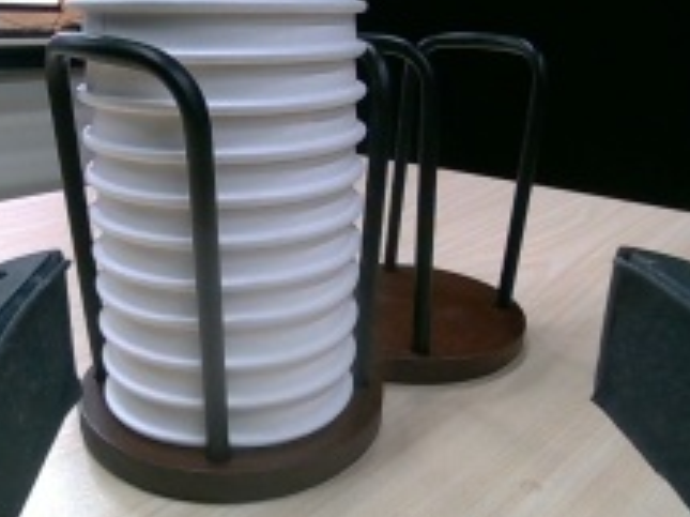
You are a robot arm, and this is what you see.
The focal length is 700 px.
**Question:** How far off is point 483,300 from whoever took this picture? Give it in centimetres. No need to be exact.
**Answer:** 34 centimetres

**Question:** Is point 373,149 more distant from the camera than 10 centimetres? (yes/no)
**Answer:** yes

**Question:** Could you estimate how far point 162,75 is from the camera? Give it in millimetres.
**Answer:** 158 millimetres

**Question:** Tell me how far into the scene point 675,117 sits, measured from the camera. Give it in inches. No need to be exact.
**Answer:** 43 inches

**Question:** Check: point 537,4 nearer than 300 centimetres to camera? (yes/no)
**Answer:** yes

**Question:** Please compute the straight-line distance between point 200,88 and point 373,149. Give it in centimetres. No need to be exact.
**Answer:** 8 centimetres

